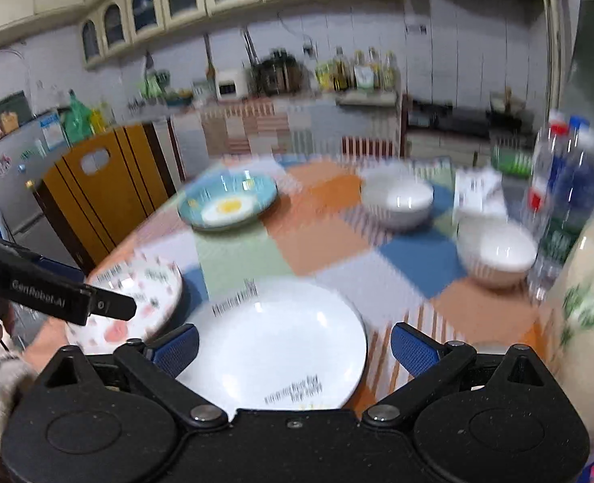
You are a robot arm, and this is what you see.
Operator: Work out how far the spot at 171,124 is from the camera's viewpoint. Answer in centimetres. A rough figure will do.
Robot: I'd estimate 163 centimetres.
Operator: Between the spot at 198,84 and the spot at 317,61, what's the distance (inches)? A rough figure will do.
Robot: My estimate is 31 inches.
